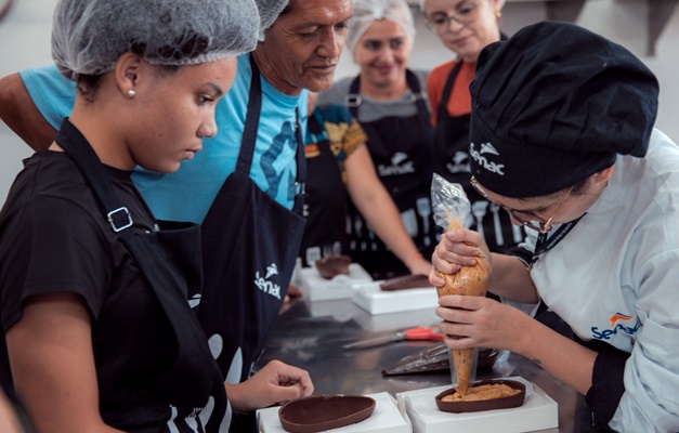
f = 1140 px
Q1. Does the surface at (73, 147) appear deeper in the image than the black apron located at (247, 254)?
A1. no

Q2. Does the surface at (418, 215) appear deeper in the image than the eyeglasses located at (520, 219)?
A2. yes

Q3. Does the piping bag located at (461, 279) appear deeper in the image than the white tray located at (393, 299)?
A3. no

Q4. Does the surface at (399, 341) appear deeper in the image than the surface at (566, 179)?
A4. yes

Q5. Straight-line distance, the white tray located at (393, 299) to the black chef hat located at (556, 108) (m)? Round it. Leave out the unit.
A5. 0.9

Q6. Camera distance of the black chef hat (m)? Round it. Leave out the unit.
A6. 1.7

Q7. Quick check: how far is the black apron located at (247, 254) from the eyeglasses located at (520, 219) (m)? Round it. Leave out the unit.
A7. 0.6

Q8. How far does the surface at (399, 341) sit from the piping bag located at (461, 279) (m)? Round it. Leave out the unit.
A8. 0.5

